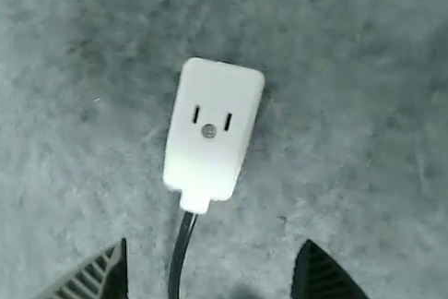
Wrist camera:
how long the plug @ 219,94 is? Answer: 60mm
I'd like to know the width of the plug @ 219,94. Answer: 30mm
Tell me how far into the scene the plug @ 219,94 sits, measured from the camera. Answer: 152mm
